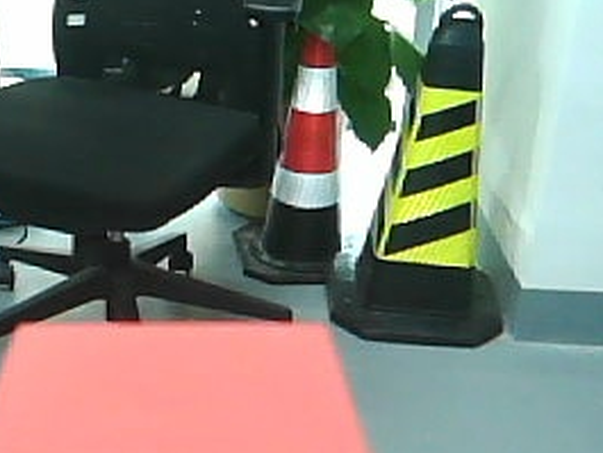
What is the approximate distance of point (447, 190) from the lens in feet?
6.724

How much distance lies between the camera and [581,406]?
1.911 meters

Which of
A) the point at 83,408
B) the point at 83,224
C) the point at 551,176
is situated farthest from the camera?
the point at 551,176

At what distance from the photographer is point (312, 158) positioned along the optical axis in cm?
220.9

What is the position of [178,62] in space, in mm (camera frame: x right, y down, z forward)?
(-214, -289, 1972)

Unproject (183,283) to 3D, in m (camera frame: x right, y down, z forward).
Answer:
(-0.202, 0.098, 1.929)

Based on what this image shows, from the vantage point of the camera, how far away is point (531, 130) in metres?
2.023

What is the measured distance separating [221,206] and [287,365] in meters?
2.429

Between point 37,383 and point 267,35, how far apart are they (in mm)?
1645

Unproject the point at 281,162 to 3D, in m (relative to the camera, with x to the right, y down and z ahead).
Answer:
(-0.039, -0.125, 2.220)

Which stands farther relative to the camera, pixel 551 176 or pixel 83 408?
pixel 551 176

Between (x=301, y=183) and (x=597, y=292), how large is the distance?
0.571 m

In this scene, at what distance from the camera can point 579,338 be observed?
208.9cm

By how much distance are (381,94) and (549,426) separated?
2.508 feet

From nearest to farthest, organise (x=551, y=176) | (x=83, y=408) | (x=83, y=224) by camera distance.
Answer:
1. (x=83, y=408)
2. (x=83, y=224)
3. (x=551, y=176)

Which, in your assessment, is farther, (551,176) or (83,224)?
(551,176)

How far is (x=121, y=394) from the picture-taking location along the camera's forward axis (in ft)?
0.347

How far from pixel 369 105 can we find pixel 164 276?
61.7 centimetres

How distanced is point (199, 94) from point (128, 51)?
0.151 metres

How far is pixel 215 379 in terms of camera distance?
11.0 cm

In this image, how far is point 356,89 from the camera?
225.8 cm

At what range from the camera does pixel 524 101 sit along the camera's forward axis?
2062 millimetres

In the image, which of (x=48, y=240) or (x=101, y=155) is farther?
(x=48, y=240)
